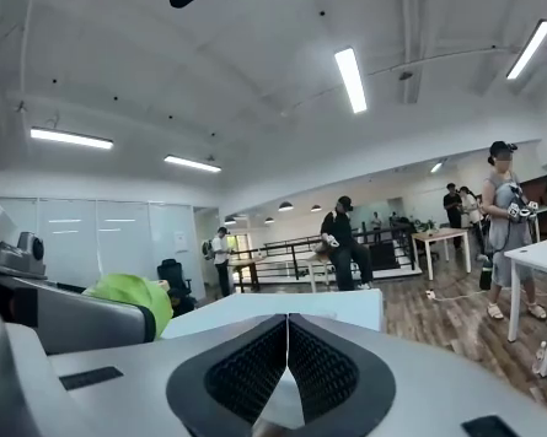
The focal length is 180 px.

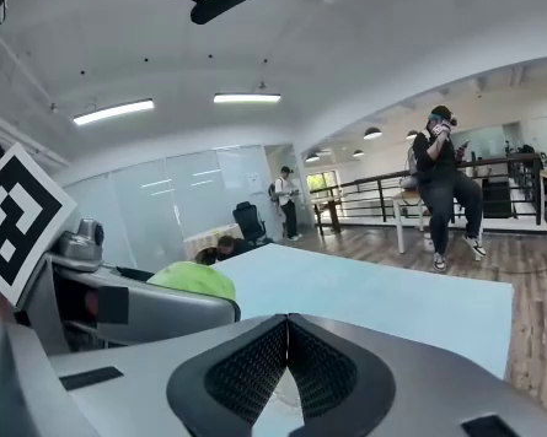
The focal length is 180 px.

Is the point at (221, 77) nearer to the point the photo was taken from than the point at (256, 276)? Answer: no
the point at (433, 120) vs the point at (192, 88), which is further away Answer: the point at (192, 88)
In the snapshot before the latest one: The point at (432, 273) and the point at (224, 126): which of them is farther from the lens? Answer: the point at (224, 126)
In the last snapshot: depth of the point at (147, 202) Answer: 9.9 feet
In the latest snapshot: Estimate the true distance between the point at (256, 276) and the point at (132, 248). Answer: 10.7 feet
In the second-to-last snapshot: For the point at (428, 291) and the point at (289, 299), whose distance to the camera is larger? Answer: the point at (428, 291)
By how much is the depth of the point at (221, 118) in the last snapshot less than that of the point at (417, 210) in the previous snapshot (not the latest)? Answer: 3.8 feet
